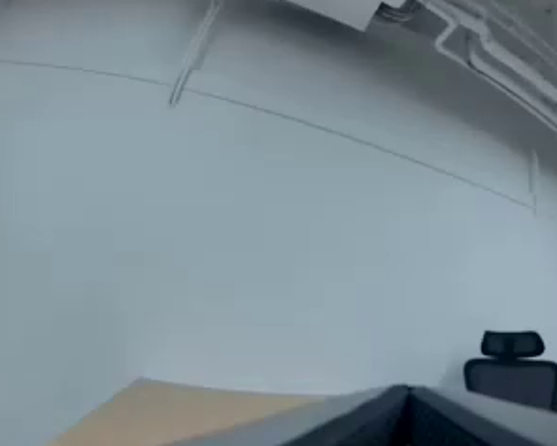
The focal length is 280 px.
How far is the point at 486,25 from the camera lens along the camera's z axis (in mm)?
1166

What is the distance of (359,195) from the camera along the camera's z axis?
4.798 ft

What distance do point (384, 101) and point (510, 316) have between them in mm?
1640

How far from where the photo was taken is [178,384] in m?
1.10

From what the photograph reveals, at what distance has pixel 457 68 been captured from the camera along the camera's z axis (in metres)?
1.81

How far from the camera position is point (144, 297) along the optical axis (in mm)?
1274

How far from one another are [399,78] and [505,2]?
100.9cm

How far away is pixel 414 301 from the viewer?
1.33m

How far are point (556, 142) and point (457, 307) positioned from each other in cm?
204.9

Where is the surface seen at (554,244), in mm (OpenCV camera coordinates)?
(2071, 132, 1491)

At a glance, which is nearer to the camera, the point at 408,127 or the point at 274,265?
the point at 274,265

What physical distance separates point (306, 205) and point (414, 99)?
106.5 centimetres

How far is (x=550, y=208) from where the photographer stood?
1571 mm

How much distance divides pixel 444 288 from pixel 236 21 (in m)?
2.05

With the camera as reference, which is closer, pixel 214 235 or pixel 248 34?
pixel 214 235

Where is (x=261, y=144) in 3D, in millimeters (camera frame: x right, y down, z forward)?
(-95, -395, 1495)

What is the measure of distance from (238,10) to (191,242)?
58.53 inches

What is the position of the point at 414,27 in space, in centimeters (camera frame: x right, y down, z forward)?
(85.8, -146.7, 171.4)

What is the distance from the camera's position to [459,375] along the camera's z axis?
4.038 ft

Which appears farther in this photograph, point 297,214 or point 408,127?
point 408,127

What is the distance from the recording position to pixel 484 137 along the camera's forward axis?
1663 mm
